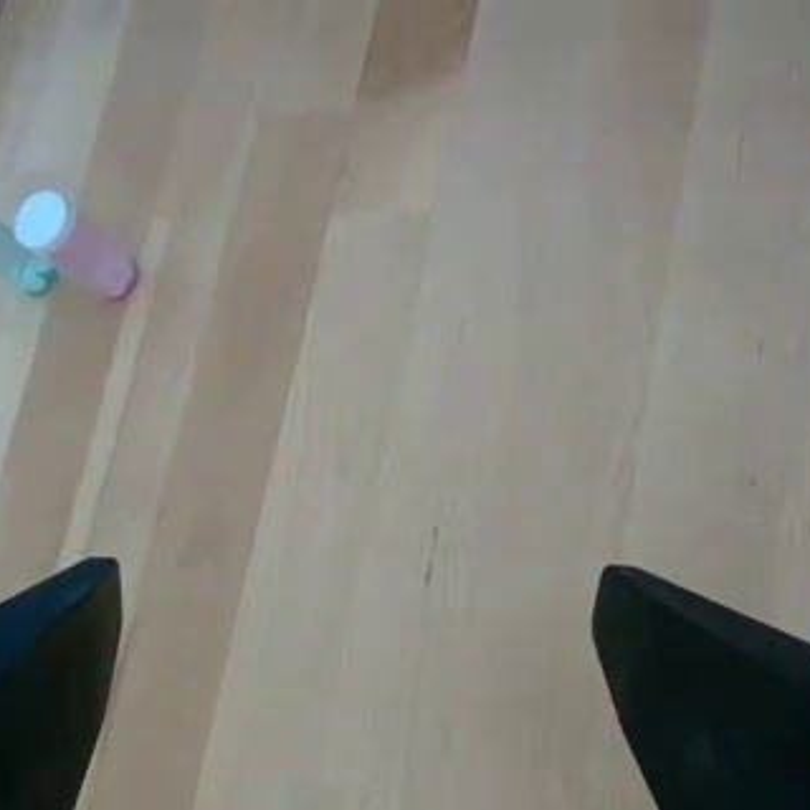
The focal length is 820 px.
Counting only the direction the gripper points, the pink bottle at (x=89, y=254) is ahead of the jaw tips by 27.8 centimetres.
Looking through the wrist camera, the vertical separation between the gripper's forward line and the white cap at (x=44, y=224) is 3.3 centimetres up.
For the fingertips to be even with the white cap at (x=44, y=224), the arm must advance 26.1 centimetres.
Getting the TCP in line with the pink bottle at (x=89, y=254) takes 9.8 centimetres left and 1.9 centimetres up.
The lateral shift required before the jaws line up with the white cap at (x=44, y=224) is 11.3 centimetres left.
